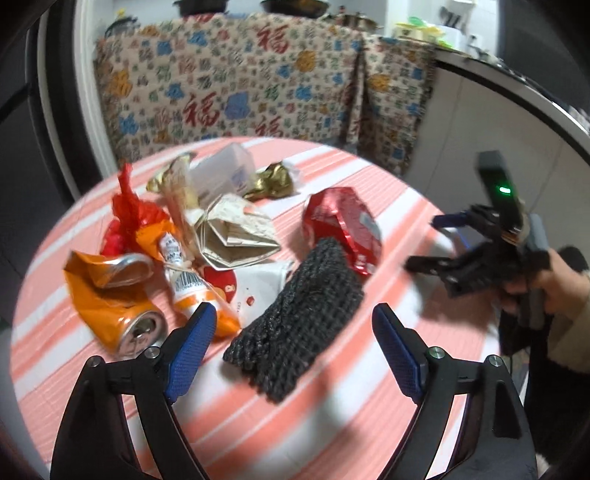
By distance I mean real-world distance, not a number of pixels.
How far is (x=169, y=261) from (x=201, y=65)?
62.8 centimetres

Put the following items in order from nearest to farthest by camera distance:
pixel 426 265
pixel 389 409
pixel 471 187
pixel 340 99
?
1. pixel 389 409
2. pixel 426 265
3. pixel 471 187
4. pixel 340 99

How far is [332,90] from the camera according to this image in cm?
76.4

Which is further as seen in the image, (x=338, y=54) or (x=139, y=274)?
(x=338, y=54)

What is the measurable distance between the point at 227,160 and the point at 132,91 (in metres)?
0.530

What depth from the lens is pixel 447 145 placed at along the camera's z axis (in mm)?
655

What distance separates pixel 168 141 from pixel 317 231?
626 millimetres

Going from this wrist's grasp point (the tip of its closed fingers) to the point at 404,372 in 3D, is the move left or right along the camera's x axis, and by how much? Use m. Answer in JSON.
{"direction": "right", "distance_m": 0.042}

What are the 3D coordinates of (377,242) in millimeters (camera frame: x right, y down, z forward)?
(84, -2, 216)

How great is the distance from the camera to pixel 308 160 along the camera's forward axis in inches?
14.82

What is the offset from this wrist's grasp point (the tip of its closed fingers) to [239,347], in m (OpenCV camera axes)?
(-0.034, 0.031, 0.001)

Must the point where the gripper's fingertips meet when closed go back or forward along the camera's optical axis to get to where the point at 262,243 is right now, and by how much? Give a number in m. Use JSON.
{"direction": "forward", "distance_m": 0.043}

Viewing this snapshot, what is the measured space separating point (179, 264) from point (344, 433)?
0.170 meters

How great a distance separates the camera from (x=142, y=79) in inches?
15.32

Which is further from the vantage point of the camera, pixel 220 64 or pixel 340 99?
pixel 340 99

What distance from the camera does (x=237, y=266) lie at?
0.566 feet

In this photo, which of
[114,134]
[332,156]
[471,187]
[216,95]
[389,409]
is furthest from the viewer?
[471,187]

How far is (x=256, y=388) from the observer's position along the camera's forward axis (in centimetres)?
13.7

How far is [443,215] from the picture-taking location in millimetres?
275

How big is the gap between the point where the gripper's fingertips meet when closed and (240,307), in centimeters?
5.5

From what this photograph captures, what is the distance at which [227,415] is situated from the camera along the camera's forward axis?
121mm

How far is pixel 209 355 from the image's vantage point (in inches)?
5.94

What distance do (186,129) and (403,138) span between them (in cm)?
79.8

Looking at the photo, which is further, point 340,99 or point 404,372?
point 340,99

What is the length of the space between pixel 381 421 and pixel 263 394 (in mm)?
90

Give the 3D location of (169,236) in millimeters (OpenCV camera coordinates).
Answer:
(-94, -6, 154)

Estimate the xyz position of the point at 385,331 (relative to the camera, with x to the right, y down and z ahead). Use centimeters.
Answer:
(4.2, 3.9, 9.2)
